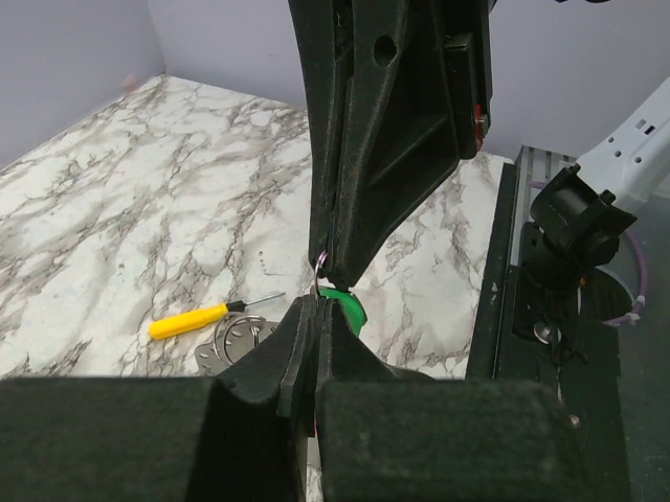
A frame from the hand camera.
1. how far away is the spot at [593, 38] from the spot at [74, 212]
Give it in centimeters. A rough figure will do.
77cm.
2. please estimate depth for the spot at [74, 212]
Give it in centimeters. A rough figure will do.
55cm.
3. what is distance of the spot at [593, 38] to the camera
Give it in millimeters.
583mm.
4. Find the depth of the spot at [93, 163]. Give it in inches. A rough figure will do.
25in.
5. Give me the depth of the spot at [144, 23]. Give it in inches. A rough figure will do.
31in.
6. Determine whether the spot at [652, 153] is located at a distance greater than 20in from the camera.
No.
